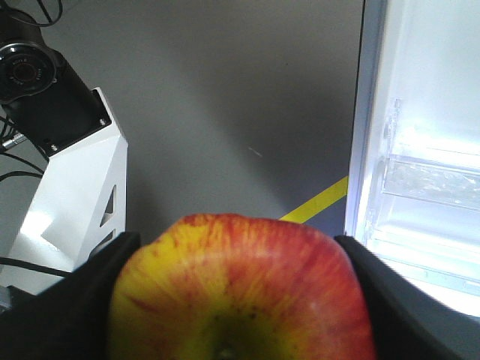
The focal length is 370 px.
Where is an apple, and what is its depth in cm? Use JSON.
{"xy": [230, 286], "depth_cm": 8.3}
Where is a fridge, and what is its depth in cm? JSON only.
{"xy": [414, 195], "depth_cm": 48.4}
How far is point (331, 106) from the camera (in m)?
1.405
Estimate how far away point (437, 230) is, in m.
0.522
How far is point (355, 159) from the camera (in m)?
0.503
